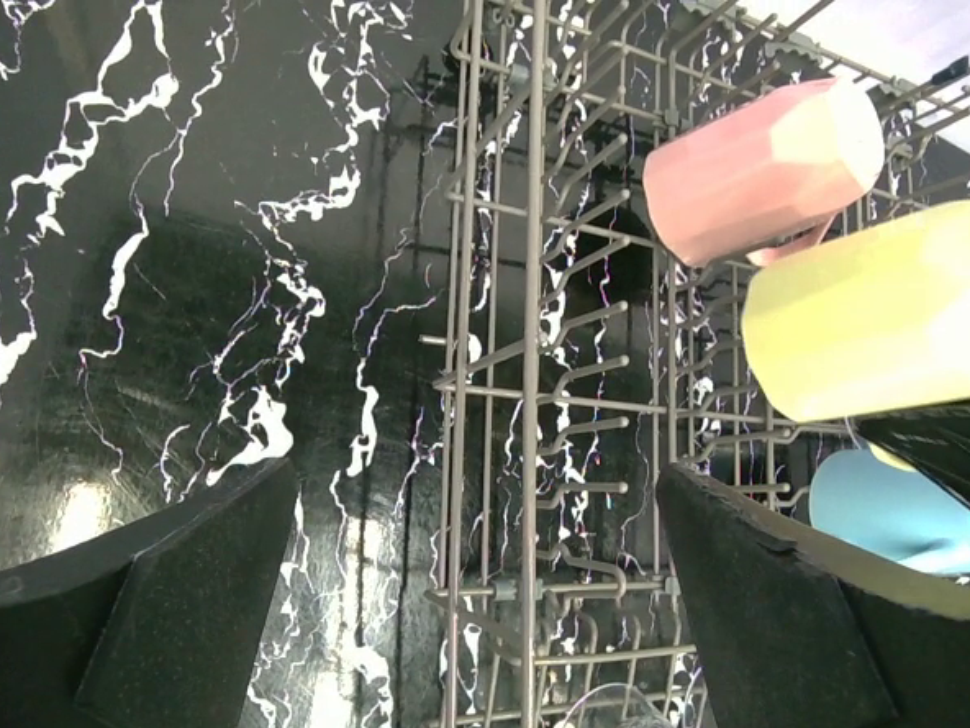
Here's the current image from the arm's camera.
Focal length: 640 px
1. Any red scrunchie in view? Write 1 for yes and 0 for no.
0
2. Where in the image can you see a pink mug? Write "None" for anything that's not in the picture.
(759, 161)
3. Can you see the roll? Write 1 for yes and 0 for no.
0
